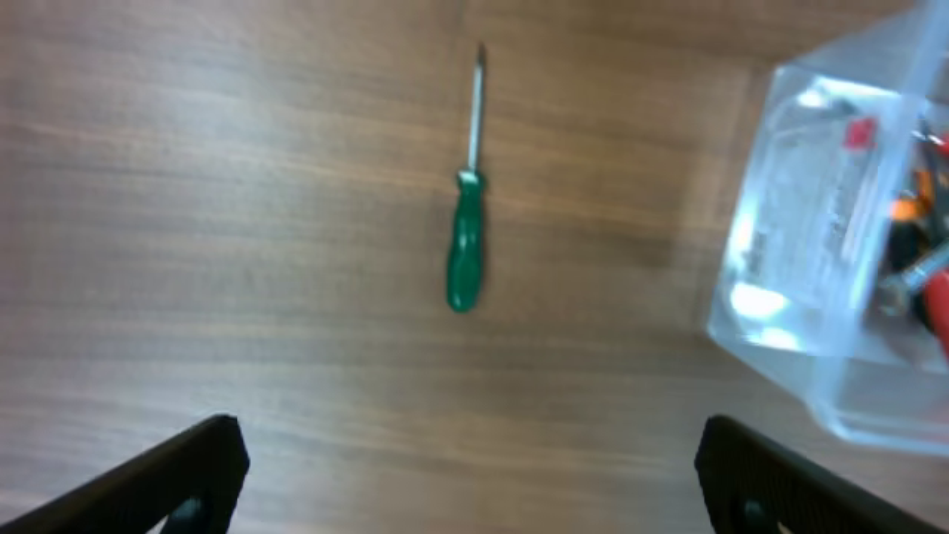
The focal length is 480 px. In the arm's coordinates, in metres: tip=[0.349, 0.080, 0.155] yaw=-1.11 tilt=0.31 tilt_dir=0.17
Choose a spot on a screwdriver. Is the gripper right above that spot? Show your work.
Screwdriver: pixel (466, 257)
Going straight down, the gripper lands at: (445, 286)
Offset right in the picture ≈ 0.010 m
Offset up in the picture ≈ 0.016 m
Picture right, in the arm's axes = (cos(yaw), sin(yaw)) = (cos(-1.11), sin(-1.11)) = (0.445, -0.896)
Picture up, in the arm's axes = (-sin(yaw), cos(yaw)) = (0.896, 0.445)
Move = offset right × picture right + offset up × picture up = 0.010 × (0.445, -0.896) + 0.016 × (0.896, 0.445) = (0.019, -0.002) m
Target = tip + move = (0.349, 0.080) + (0.019, -0.002) = (0.368, 0.078) m
Length of the move = √(0.019² + (-0.002)²) = 0.019 m
Lined up (within 0.02 m)? 0.019 < 0.02, so yes
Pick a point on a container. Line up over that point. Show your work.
Container: pixel (808, 328)
Going straight down, the gripper lands at: (445, 286)
Offset right in the picture ≈ 0.148 m
Offset up in the picture ≈ -0.004 m
Picture right, in the arm's axes = (cos(yaw), sin(yaw)) = (cos(-1.11), sin(-1.11)) = (0.445, -0.896)
Picture up, in the arm's axes = (-sin(yaw), cos(yaw)) = (0.896, 0.445)
Move = offset right × picture right + offset up × picture up = 0.148 × (0.445, -0.896) + (-0.004) × (0.896, 0.445) = (0.062, -0.134) m
Target = tip + move = (0.349, 0.080) + (0.062, -0.134) = (0.411, -0.054) m
Length of the move = √(0.062² + (-0.134)²) = 0.148 m
Lined up to begin with (within 0.02 m)? 0.148 ≥ 0.02, so no
